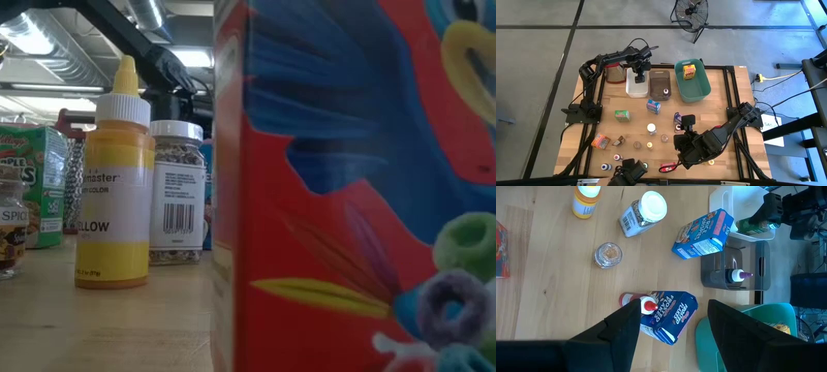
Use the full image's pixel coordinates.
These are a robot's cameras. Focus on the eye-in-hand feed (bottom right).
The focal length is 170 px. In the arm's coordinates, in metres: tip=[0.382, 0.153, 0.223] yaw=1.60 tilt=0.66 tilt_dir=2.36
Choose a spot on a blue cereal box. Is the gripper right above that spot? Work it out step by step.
Blue cereal box: pixel (669, 315)
Where the gripper would land: (604, 296)
Offset right in the picture ≈ 0.069 m
Offset up in the picture ≈ -0.026 m
Picture right, in the arm's axes = (cos(yaw), sin(yaw)) = (cos(1.60), sin(1.60)) = (-0.029, 1.000)
Picture up, in the arm's axes = (-sin(yaw), cos(yaw)) = (-1.000, -0.029)
Move = offset right × picture right + offset up × picture up = 0.069 × (-0.029, 1.000) + (-0.026) × (-1.000, -0.029) = (0.024, 0.070) m
Goal = tip + move = (0.382, 0.153) + (0.024, 0.070) = (0.406, 0.223) m
Length of the move = √(0.024² + 0.070²) = 0.074 m
Lined up (within 0.02 m)? 0.074 ≥ 0.02, so no
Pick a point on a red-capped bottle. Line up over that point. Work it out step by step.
Red-capped bottle: pixel (648, 305)
Where the gripper would land: (604, 296)
Offset right in the picture ≈ 0.046 m
Offset up in the picture ≈ -0.011 m
Picture right, in the arm's axes = (cos(yaw), sin(yaw)) = (cos(1.60), sin(1.60)) = (-0.029, 1.000)
Picture up, in the arm's axes = (-sin(yaw), cos(yaw)) = (-1.000, -0.029)
Move = offset right × picture right + offset up × picture up = 0.046 × (-0.029, 1.000) + (-0.011) × (-1.000, -0.029) = (0.010, 0.046) m
Goal = tip + move = (0.382, 0.153) + (0.010, 0.046) = (0.392, 0.199) m
Length of the move = √(0.010² + 0.046²) = 0.047 m
Lined up before the move (within 0.02 m)? 0.047 ≥ 0.02, so no
